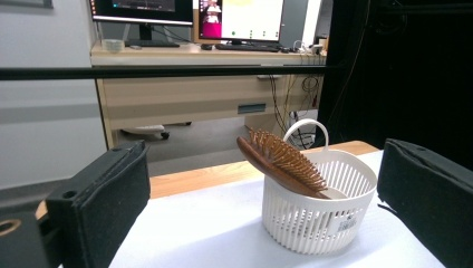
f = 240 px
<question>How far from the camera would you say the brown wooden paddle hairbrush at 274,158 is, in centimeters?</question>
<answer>Around 26.6 centimeters</answer>
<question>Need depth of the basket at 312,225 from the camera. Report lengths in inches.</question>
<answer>Around 11.9 inches</answer>
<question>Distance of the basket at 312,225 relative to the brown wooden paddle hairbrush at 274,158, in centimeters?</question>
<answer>Around 10.9 centimeters</answer>
